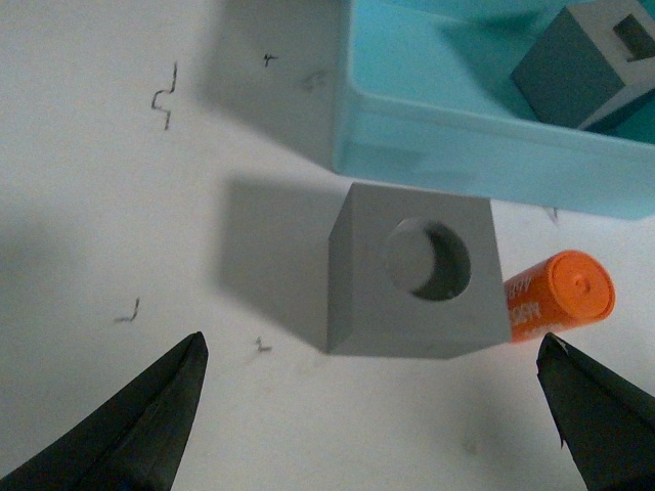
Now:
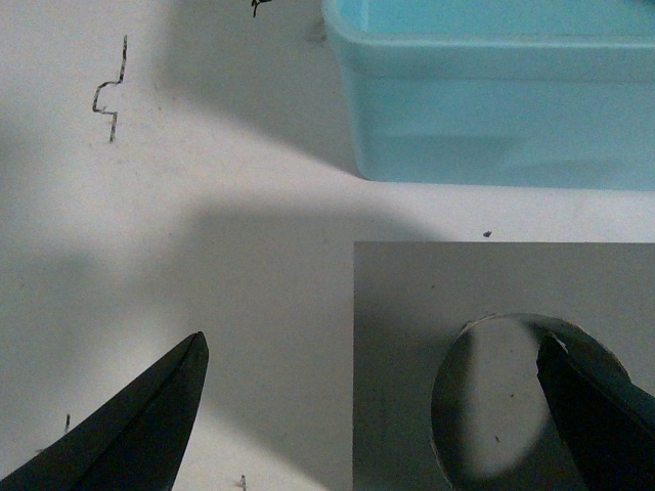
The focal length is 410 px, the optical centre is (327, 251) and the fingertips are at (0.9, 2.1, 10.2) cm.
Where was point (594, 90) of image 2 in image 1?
[464, 134]
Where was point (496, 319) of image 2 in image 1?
[413, 225]
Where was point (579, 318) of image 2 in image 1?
[448, 224]
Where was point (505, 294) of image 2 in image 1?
[419, 211]
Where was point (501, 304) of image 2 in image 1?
[417, 214]
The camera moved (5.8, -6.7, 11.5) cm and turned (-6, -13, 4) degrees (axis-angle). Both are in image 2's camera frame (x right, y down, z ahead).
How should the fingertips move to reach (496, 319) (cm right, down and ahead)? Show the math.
Match in image 1: (413, 225)
Lens distortion: small
With the camera's turn undone = (413, 225) rotated by (6, 13, -4) degrees = (515, 168)
Disparity in y = 168 - 319 = -151 px
Pixels from centre = 168 - 251 = -83 px
Depth = (focal length × move down - pixels from centre × move ahead) / disparity = (410 × (-6.7) - (-83) × 11.5) / (-151) = (-2747 - (-954.5)) / (-151) = -1792.5 / (-151) = 11.9 cm
Right of the camera = (x - centre x) × depth / focal length = (496 - 327) × 11.9 / 410 = 4.9 cm
Down from the camera = (y - centre y) × depth / focal length = (319 - 251) × 11.9 / 410 = 2.0 cm
Offset = (right, down, depth) - fingertips = (4.9, 2.0, 11.9) - (0.9, 2.1, 10.2) = (4.0, -0.1, 1.7) cm
Between the fingers? no
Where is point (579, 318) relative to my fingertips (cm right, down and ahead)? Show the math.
Match in image 1: (448, 224)
Lens distortion: small
With the camera's turn undone = (448, 224) rotated by (6, 13, -4) degrees = (557, 162)
Disparity in y = 162 - 318 = -156 px
Pixels from centre = 162 - 251 = -89 px
Depth = (focal length × move down - pixels from centre × move ahead) / disparity = (410 × (-6.7) - (-89) × 11.5) / (-156) = (-2747 - (-1023.5)) / (-156) = -1723.5 / (-156) = 11.0 cm
Right of the camera = (x - centre x) × depth / focal length = (579 - 327) × 11.0 / 410 = 6.8 cm
Down from the camera = (y - centre y) × depth / focal length = (318 - 251) × 11.0 / 410 = 1.8 cm
Offset = (right, down, depth) - fingertips = (6.8, 1.8, 11.0) - (0.9, 2.1, 10.2) = (5.9, -0.3, 0.8) cm
Between the fingers? no
